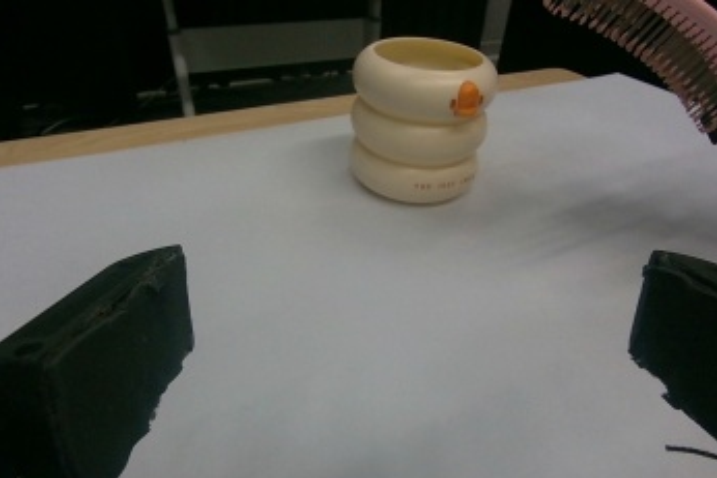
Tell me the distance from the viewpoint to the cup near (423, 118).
Depth: 29.5 cm.
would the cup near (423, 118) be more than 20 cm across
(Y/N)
N
